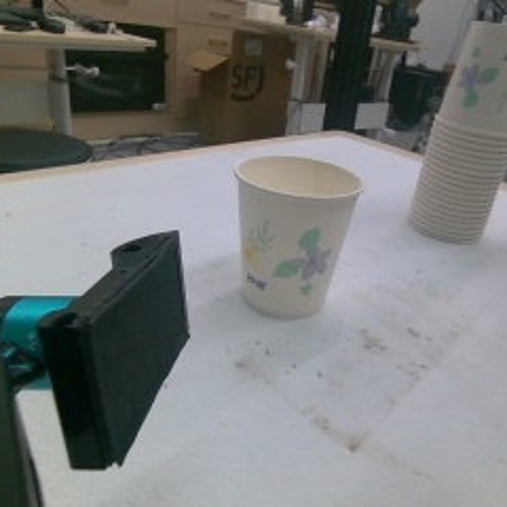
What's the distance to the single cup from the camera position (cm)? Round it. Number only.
25
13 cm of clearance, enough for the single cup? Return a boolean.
true
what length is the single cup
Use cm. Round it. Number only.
10
